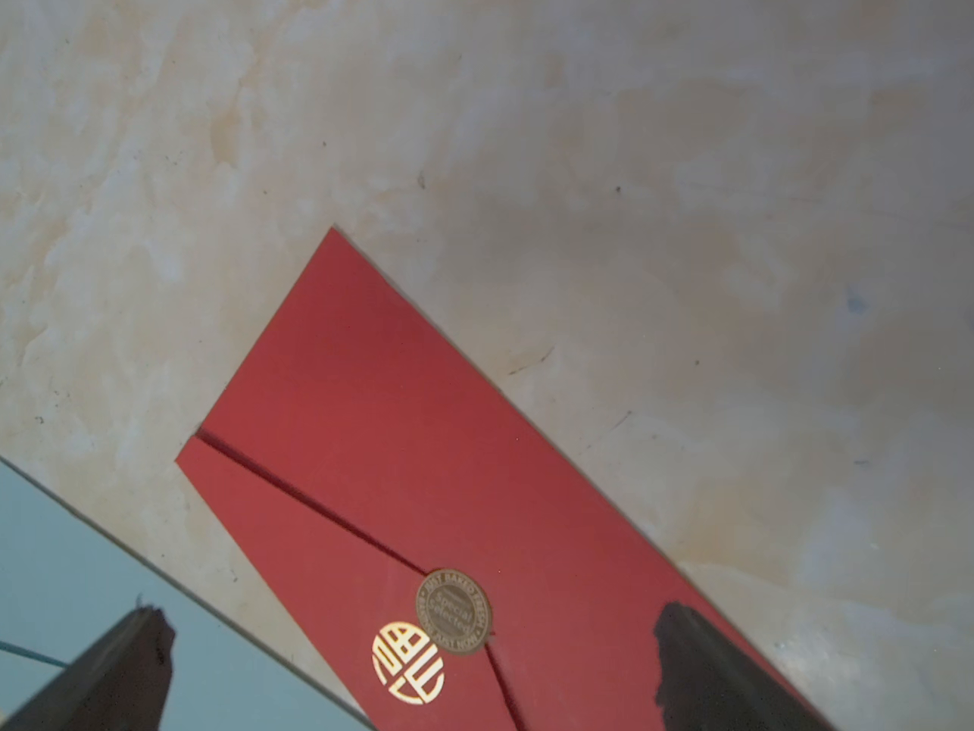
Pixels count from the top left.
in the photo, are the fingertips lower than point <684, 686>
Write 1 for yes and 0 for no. 0
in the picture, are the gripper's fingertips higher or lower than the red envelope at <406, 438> lower
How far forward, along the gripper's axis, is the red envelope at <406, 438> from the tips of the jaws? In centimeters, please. approx. 7.2 cm
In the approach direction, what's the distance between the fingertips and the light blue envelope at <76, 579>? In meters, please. approx. 0.093 m
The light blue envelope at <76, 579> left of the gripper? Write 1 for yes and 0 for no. 1
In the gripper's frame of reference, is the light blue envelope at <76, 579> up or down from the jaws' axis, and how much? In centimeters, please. down 10.7 cm
